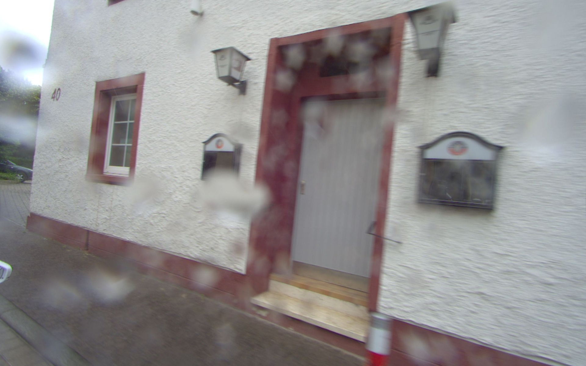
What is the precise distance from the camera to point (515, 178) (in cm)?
214

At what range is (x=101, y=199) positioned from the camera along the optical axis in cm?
472

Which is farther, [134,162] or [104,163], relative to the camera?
[104,163]

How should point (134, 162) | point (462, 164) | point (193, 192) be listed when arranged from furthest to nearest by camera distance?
point (134, 162)
point (193, 192)
point (462, 164)

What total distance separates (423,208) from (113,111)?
5.12m

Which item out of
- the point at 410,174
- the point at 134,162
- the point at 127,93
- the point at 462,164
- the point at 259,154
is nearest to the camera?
the point at 462,164

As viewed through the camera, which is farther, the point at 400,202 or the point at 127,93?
the point at 127,93

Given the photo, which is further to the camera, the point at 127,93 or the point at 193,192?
the point at 127,93

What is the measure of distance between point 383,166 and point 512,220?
4.03ft

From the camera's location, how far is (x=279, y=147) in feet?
11.0

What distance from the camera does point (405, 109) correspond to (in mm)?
2502

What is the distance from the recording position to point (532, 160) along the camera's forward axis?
210cm

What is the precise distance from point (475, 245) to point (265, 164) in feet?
6.68

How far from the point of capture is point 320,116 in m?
3.55

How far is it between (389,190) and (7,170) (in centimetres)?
2237

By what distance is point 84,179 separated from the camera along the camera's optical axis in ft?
16.6

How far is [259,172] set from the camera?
325cm

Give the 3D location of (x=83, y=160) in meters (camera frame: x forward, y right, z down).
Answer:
(5.08, -3.56, -0.49)

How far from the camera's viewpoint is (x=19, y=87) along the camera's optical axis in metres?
27.6

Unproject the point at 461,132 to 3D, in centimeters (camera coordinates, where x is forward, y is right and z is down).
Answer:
(231, 128, -44)

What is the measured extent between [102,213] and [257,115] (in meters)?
3.17

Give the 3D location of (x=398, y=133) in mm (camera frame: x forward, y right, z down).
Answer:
(2549, 884, -468)

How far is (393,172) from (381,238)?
0.54 meters
